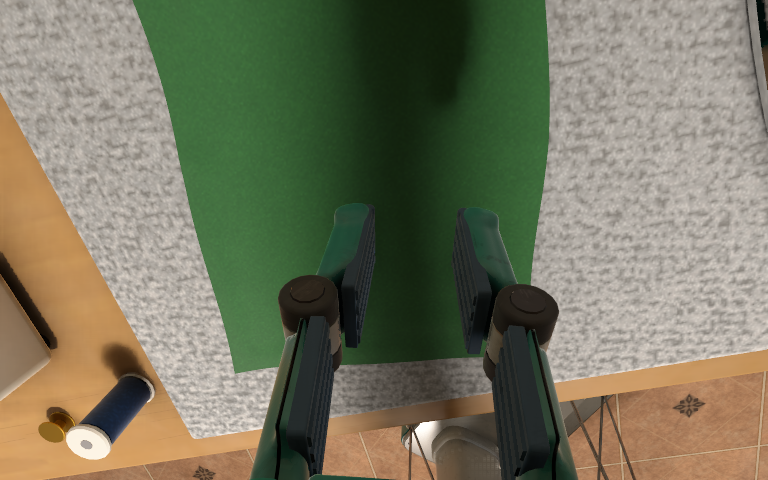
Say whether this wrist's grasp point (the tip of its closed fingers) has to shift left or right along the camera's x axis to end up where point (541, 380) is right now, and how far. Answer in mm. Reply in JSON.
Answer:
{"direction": "right", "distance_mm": 22}

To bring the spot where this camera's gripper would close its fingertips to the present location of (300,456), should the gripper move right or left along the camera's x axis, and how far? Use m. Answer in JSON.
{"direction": "left", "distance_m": 0.026}

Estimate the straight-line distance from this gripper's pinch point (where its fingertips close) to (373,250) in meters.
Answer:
0.016

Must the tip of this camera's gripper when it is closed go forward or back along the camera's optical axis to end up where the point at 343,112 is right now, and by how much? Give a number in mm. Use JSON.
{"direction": "forward", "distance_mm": 82}

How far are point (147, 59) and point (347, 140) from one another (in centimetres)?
11.2

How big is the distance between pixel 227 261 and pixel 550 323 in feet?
0.685

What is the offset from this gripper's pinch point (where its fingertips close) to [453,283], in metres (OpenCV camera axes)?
(0.032, 0.020, 0.114)

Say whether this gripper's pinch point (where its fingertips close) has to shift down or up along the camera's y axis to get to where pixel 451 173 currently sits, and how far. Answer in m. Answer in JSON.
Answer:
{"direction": "up", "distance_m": 0.043}

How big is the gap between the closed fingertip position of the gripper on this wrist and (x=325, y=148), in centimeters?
11.4

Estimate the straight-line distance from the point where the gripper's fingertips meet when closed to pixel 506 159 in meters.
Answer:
0.113

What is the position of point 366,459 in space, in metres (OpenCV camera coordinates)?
(-0.060, 0.748, 1.399)

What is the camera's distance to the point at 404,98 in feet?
0.695

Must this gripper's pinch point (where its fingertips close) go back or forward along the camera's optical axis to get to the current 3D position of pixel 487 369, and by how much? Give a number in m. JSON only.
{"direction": "back", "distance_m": 0.025}

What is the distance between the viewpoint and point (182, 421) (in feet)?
1.071

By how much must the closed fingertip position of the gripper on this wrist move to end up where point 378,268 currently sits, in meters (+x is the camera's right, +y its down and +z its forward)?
(-0.013, 0.011, 0.114)

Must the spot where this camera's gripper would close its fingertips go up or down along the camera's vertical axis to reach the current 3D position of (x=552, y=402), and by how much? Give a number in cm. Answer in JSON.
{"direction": "down", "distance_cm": 2.5}

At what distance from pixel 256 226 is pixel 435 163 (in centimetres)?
11.1

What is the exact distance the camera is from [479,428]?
1037mm

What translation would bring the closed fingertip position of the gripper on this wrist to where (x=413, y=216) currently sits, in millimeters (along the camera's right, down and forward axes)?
(7, -20, 100)

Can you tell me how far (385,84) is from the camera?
211 mm
